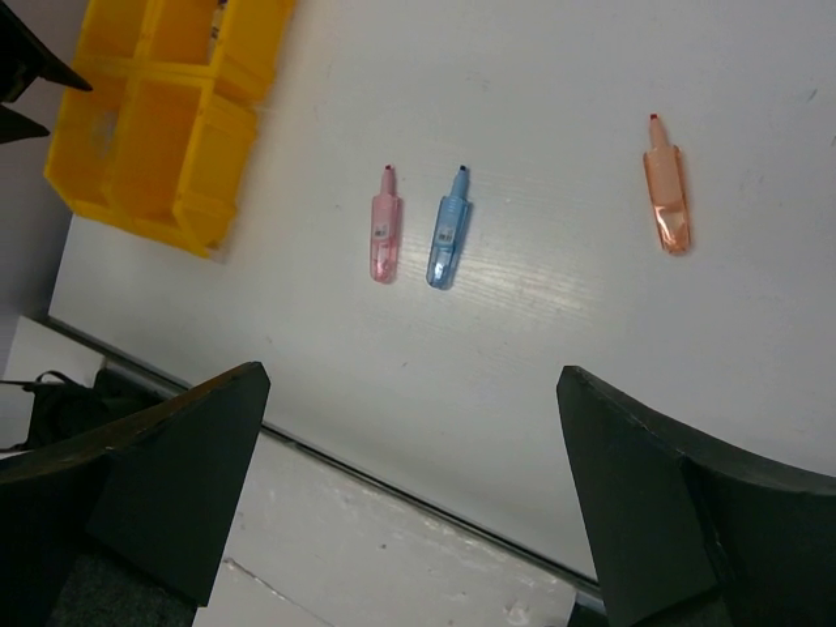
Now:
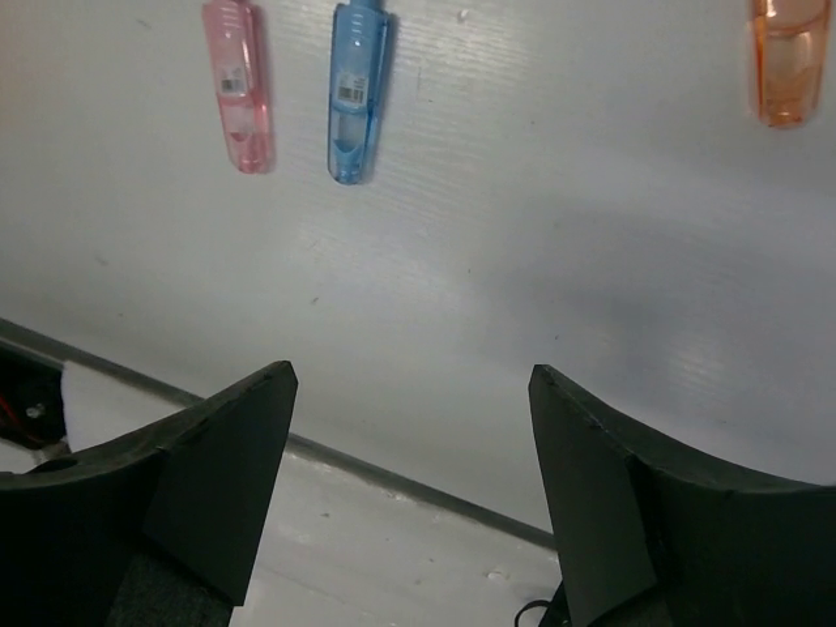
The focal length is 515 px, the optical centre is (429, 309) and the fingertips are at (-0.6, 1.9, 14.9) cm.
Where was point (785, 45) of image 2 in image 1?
[669, 214]
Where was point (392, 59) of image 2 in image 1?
[468, 224]
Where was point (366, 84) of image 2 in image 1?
[453, 232]
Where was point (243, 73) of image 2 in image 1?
[387, 228]
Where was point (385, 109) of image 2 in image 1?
[462, 249]
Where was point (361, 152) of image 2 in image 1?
[446, 270]
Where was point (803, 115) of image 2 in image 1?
[687, 249]
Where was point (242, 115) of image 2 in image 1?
[382, 250]
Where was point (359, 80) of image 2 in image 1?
[450, 230]
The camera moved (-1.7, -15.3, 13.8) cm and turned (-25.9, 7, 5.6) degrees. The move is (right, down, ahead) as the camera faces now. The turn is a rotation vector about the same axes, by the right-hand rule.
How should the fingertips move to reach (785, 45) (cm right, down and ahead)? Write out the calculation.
In image 1: (669, 214)
Lens distortion: small
Corrected for the turn = (669, 214) rotated by (25.9, -7, -5.6) degrees = (615, -83)
Disparity in x = 615 − 785 = -170 px
Pixels from centre = 615 − 429 = 186 px
Depth = (focal length × move right − pixels from centre × move ahead) / disparity = (515 × (-1.7) − 186 × 13.8) / (-170) = (-875.5 − 2566.8) / (-170) = -3442.3 / (-170) = 20.2 cm
Right of the camera ≈ 14.2 cm
Down from the camera ≈ -10.5 cm
From the fingertips = (right, down, depth) − fingertips = (14.2, -10.5, 20.2) − (-0.6, 1.9, 14.9) = (14.8, -12.4, 5.3) cm
Would closing now pinch that exact spot? no
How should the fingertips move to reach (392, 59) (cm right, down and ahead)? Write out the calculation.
In image 1: (468, 224)
Lens distortion: small
Corrected for the turn = (468, 224) rotated by (25.9, -7, -5.6) degrees = (382, -56)
Disparity in y = -56 − 59 = -115 px
Pixels from centre = -56 − 309 = -365 px
Depth = (focal length × move down − pixels from centre × move ahead) / disparity = (515 × (-15.3) − (-365) × 13.8) / (-115) = (-7879.5 − (-5037)) / (-115) = -2842.5 / (-115) = 24.7 cm
Right of the camera = (x − centre x) × depth / focal length = (392 − 429) × 24.7 / 515 = -1.8 cm
Down from the camera = (y − centre y) × depth / focal length = (59 − 309) × 24.7 / 515 = -12.0 cm
From the fingertips = (right, down, depth) − fingertips = (-1.8, -12.0, 24.7) − (-0.6, 1.9, 14.9) = (-1.2, -13.9, 9.8) cm
Would closing now pinch that exact spot? no
